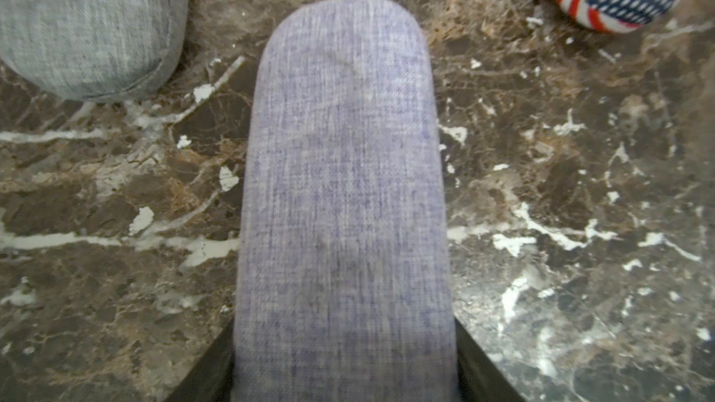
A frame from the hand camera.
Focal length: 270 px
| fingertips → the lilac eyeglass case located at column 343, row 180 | 5 cm |
